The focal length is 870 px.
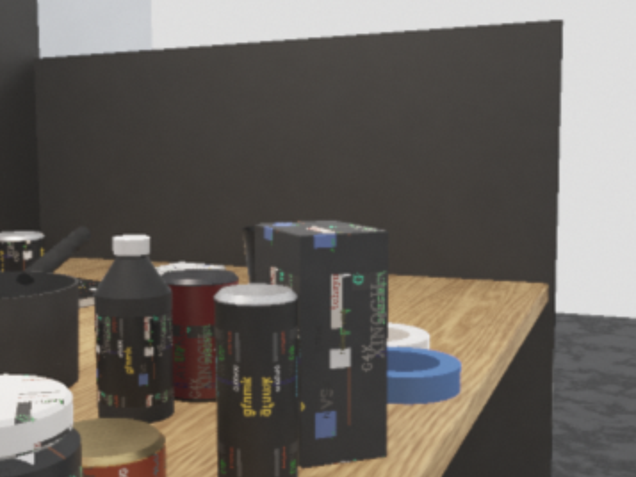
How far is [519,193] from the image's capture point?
4.567 feet

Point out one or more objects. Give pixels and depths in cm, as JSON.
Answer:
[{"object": "bottle", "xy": [134, 337], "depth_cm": 68.4}]

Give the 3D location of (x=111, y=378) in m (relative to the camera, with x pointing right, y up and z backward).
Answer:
(-0.169, -0.114, -0.690)

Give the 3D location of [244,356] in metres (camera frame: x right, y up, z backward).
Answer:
(-0.046, -0.073, -0.533)

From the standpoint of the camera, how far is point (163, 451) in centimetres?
55.9

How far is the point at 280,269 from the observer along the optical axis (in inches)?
24.65

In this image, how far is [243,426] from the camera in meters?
0.538

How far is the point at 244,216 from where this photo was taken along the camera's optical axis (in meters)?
1.553

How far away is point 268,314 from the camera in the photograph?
531 millimetres

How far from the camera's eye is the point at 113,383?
69.0 centimetres

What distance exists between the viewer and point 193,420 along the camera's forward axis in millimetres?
707
